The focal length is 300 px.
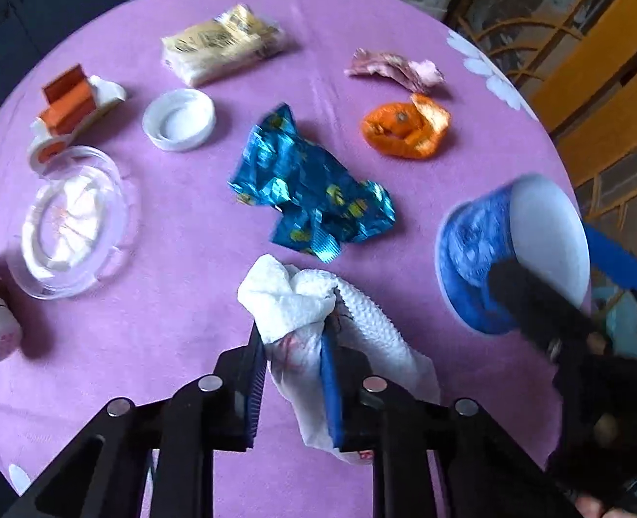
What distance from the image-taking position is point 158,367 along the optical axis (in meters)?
0.120

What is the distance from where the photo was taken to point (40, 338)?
0.359 feet

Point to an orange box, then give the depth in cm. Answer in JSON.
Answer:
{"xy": [70, 104], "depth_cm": 11.2}

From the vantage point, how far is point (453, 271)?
0.142m

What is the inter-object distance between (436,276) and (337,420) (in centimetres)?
10.6

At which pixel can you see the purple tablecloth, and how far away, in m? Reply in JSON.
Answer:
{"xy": [148, 334], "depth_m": 0.123}

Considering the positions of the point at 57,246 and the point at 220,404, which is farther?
the point at 57,246

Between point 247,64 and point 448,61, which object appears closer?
point 247,64

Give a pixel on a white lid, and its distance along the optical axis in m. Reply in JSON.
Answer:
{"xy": [179, 119], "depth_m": 0.150}

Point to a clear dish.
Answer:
[74,221]

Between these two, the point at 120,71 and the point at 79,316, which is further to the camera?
the point at 120,71

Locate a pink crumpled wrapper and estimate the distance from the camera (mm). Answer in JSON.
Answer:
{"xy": [392, 70], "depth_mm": 167}

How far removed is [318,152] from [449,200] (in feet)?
0.290

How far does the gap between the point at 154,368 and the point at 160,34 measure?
9.75 inches

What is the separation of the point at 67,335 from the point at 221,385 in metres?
0.111

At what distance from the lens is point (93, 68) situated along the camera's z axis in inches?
6.14

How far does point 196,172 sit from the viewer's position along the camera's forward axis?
0.146 m

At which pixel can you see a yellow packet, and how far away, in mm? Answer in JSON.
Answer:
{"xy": [221, 46], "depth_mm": 157}

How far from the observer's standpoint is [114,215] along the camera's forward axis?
13.3 cm

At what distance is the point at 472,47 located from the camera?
0.221 m

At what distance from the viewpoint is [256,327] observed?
0.109 meters

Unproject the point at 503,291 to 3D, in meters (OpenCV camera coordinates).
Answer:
(0.067, 0.012, 0.094)

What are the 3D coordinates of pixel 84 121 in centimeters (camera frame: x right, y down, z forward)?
(-13.9, -8.4, 12.7)
